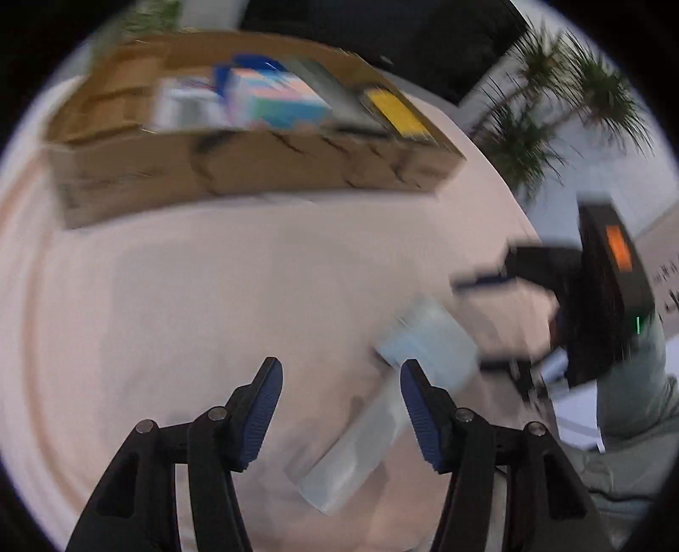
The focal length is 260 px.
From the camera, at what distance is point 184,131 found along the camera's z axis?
0.400 ft

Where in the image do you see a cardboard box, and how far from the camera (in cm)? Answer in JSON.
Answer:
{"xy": [238, 166], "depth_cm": 17.2}

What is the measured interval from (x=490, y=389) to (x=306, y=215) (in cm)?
26.7

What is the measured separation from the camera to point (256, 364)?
0.535 ft

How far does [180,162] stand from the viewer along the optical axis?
0.142m

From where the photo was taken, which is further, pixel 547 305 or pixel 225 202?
pixel 547 305

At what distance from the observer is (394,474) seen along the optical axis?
16.2 cm

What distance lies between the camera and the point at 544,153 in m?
0.880

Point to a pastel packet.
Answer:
(278, 100)

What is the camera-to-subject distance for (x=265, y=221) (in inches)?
8.47

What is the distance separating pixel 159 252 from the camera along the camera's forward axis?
16.3cm

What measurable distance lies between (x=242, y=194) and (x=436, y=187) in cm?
25.0

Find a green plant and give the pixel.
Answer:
(565, 106)

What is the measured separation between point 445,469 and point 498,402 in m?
0.239

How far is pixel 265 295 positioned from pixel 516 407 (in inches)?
12.43

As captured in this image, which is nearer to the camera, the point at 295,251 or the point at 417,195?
the point at 295,251

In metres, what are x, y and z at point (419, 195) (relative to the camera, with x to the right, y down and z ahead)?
(0.112, -0.131, 0.343)

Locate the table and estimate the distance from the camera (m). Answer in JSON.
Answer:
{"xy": [212, 297], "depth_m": 0.169}

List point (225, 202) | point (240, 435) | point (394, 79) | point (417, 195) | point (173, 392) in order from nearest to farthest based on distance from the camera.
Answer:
point (240, 435)
point (173, 392)
point (225, 202)
point (417, 195)
point (394, 79)

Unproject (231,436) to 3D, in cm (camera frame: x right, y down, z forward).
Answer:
(-3.2, 4.4, 6.4)

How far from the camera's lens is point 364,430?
0.534ft
